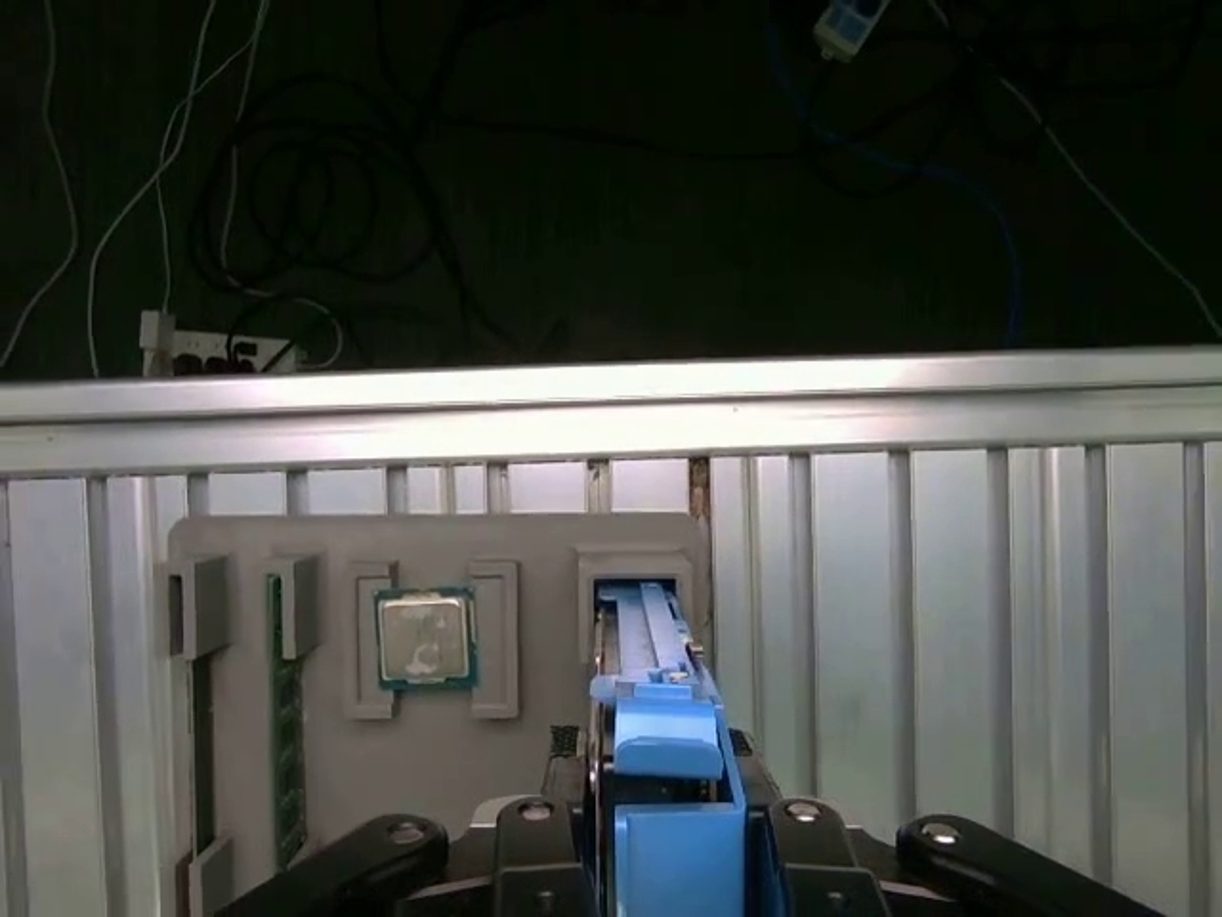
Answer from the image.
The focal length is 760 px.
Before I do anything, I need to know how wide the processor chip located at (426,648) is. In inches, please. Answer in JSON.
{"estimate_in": 1.3}
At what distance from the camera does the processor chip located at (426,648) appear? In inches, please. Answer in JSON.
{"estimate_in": 11.0}
